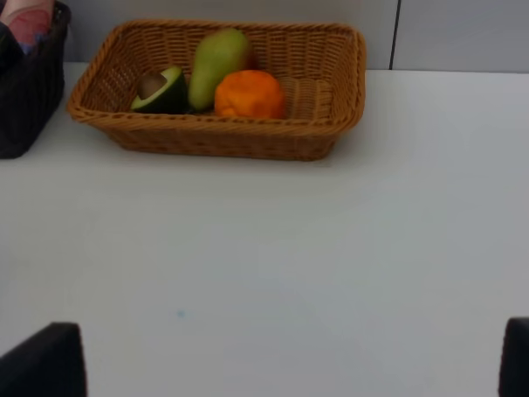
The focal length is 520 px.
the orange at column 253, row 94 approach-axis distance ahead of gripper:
44 centimeters
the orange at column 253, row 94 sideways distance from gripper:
left by 3 centimeters
